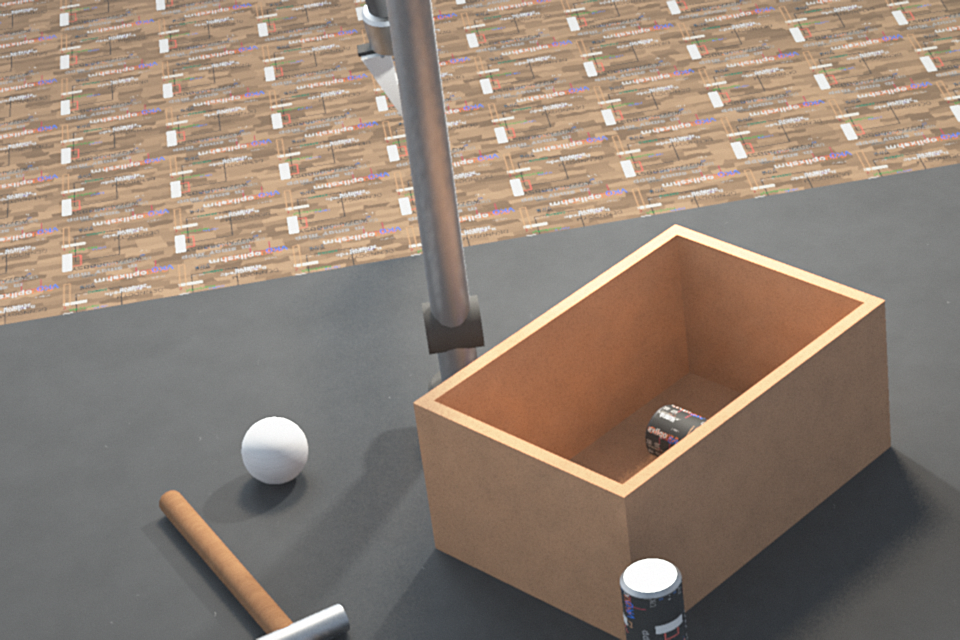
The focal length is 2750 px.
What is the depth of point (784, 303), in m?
2.695
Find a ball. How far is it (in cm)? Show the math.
Pixel: (274, 450)
Opposite edges: (242, 451), (307, 451)
Apparent span = 307 − 242 = 65 px
True span ≈ 6.5 cm
Depth = focal length × true span / apparent span = 2750 × 6.5 / 65 = 275.0 cm
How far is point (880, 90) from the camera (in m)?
5.018
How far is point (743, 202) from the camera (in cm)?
313.2
